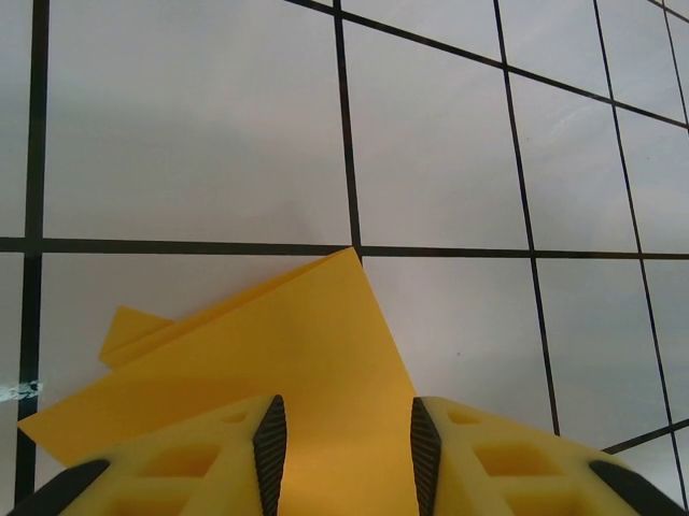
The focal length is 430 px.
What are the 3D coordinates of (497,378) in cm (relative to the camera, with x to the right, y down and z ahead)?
(6.7, 5.1, 18.3)

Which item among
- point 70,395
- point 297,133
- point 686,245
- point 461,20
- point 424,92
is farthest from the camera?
point 686,245

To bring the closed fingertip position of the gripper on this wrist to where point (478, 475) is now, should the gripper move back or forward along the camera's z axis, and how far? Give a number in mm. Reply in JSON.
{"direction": "back", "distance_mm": 34}

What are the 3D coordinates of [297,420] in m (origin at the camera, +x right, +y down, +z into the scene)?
(-0.013, 0.048, 0.127)

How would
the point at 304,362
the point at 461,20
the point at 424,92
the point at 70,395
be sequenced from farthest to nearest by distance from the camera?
the point at 461,20 > the point at 424,92 > the point at 304,362 > the point at 70,395

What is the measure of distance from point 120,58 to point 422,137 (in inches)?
4.63

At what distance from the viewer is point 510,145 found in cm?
21.3

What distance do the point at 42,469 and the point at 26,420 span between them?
0.013 meters

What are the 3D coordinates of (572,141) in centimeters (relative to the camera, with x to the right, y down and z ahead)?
(13.1, -6.8, 24.1)

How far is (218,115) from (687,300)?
12.06 inches

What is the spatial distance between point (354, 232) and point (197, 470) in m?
0.104

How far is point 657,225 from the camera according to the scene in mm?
271

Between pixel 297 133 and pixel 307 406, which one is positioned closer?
pixel 307 406

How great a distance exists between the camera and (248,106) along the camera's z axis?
0.148 meters

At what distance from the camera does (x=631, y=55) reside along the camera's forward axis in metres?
0.293

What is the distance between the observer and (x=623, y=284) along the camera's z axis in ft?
0.793

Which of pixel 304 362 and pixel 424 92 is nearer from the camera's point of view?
pixel 304 362

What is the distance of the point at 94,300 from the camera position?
11.7 cm

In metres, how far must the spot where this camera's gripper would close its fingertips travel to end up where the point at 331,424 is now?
0.041

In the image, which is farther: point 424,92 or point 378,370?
point 424,92

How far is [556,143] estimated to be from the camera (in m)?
0.233

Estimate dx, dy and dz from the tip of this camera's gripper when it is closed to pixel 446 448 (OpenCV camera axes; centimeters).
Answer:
(1.5, -0.4, -2.6)

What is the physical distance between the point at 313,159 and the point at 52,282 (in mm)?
91

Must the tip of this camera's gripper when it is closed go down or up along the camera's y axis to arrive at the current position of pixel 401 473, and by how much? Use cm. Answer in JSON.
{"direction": "down", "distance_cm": 3.6}

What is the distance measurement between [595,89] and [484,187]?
132 mm

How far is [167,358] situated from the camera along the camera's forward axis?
116mm

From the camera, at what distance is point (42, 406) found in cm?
10.7
